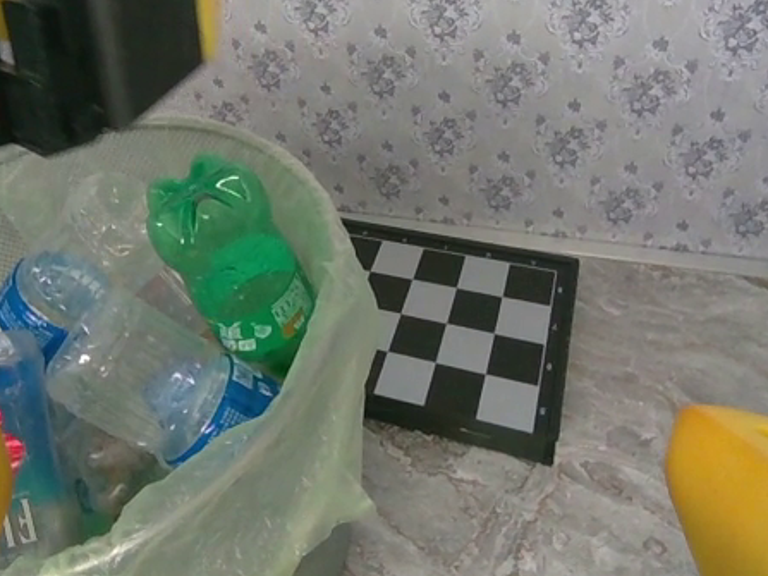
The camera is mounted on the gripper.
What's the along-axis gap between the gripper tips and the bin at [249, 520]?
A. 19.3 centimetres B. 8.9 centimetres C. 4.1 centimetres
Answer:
B
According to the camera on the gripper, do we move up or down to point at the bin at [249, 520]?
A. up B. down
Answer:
B
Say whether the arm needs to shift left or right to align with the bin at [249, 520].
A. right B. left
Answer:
B
